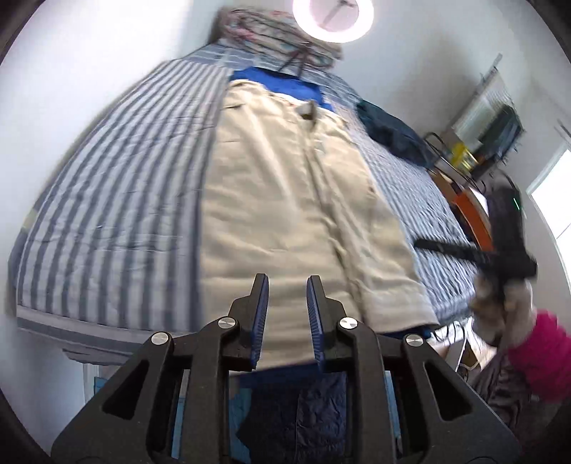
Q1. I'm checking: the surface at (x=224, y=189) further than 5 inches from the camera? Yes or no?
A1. Yes

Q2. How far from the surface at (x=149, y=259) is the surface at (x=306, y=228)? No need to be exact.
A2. 7 inches

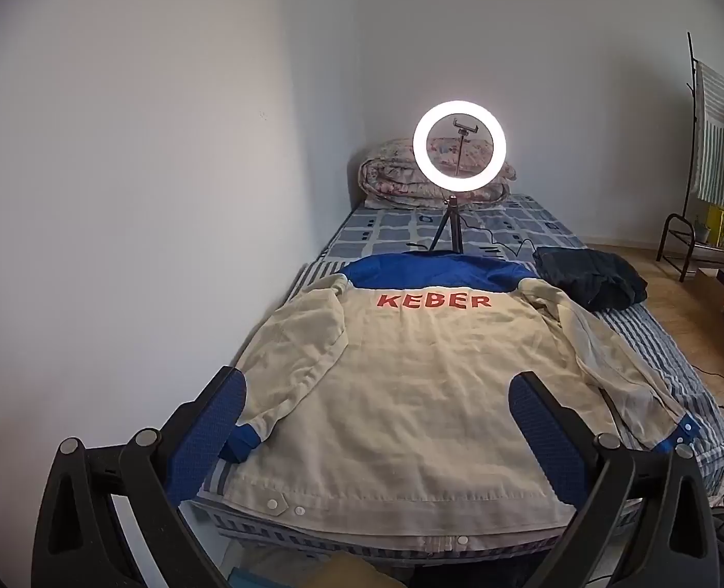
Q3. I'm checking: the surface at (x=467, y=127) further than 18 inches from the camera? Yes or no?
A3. Yes

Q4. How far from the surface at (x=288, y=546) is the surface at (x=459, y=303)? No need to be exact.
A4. 24 inches

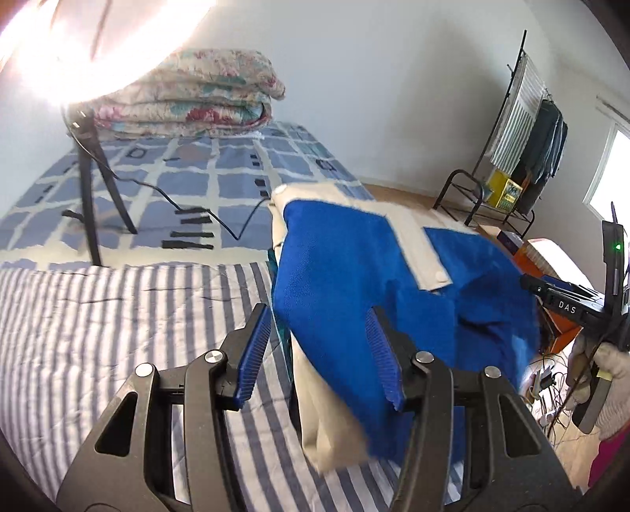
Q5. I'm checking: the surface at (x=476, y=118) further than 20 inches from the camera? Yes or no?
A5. Yes

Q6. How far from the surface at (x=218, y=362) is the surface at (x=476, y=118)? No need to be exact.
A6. 88 inches

